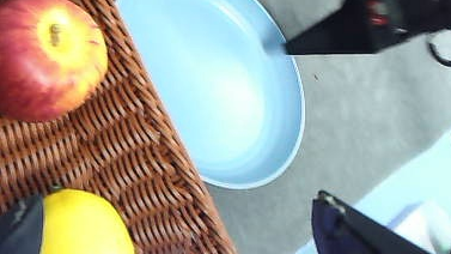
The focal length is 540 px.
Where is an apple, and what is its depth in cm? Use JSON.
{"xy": [36, 47], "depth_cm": 28.5}
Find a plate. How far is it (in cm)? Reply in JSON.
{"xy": [209, 43], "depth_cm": 48.3}
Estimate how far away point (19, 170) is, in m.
0.33
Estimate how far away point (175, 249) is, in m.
0.34
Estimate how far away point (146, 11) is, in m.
0.45
